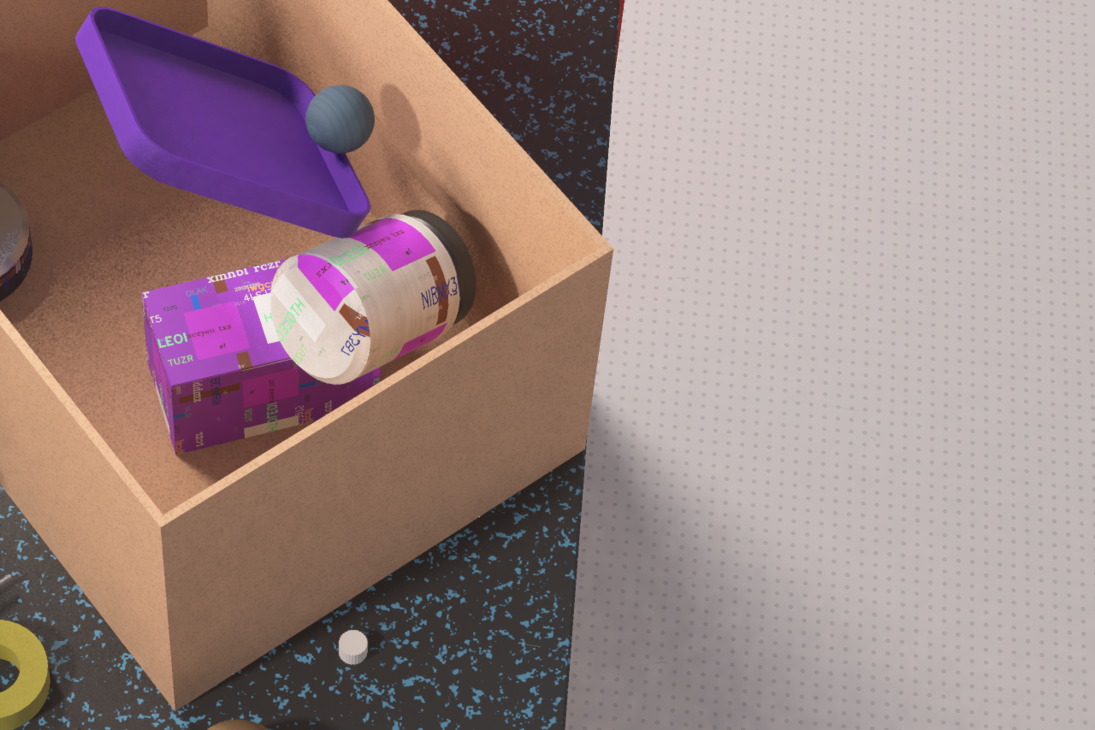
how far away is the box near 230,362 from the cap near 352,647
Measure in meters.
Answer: around 0.18 metres
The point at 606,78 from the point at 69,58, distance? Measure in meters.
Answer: around 0.35 metres
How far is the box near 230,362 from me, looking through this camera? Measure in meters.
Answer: around 1.91 metres
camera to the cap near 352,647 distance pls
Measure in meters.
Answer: around 1.89 metres
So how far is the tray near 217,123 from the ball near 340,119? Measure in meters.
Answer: around 0.07 metres
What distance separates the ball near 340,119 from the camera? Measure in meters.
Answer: around 1.88 metres
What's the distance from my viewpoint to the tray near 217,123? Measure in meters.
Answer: around 1.87 metres
